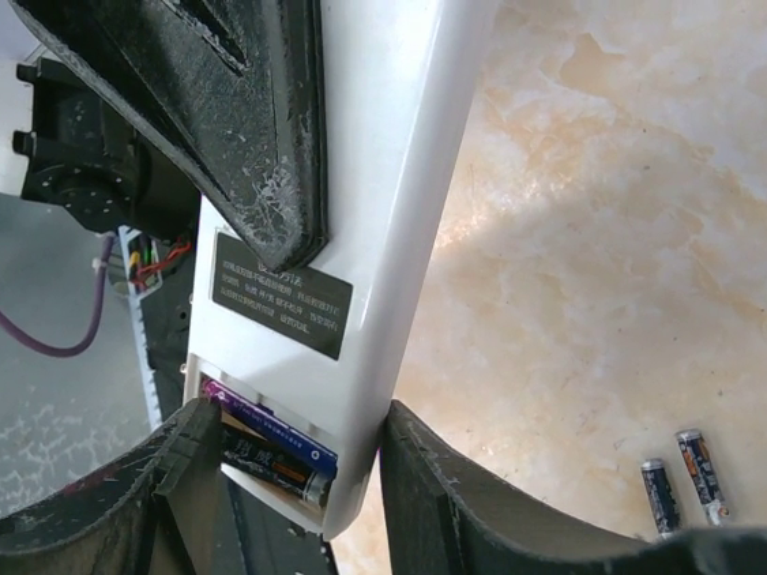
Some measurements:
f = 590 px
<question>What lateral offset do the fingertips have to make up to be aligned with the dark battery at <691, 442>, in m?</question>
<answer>Right: 0.175m</answer>
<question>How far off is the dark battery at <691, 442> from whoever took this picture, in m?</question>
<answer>0.263m</answer>
